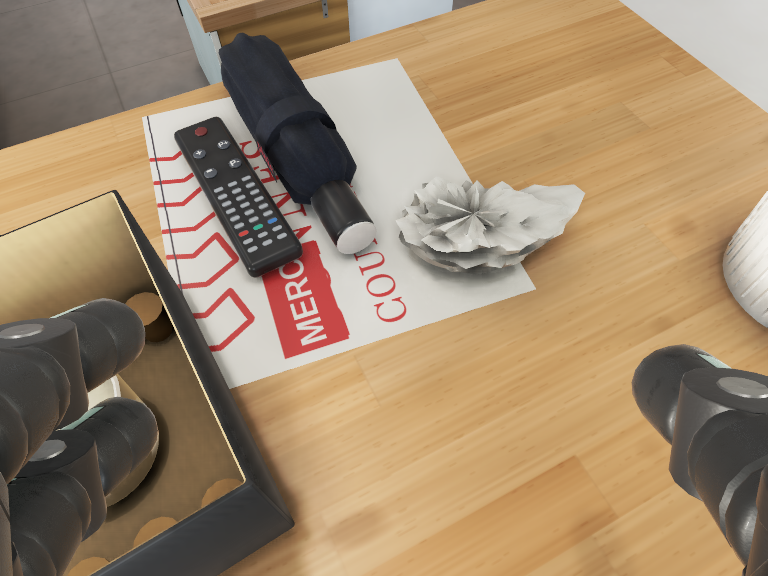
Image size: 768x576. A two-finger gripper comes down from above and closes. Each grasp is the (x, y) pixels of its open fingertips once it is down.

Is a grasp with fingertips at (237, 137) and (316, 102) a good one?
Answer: No

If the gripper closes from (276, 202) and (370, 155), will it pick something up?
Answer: Yes

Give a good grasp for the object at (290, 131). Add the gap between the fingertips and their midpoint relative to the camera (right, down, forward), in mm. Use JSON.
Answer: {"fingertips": [[281, 201], [368, 161]], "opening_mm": 80, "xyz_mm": [-47, -86, 426]}

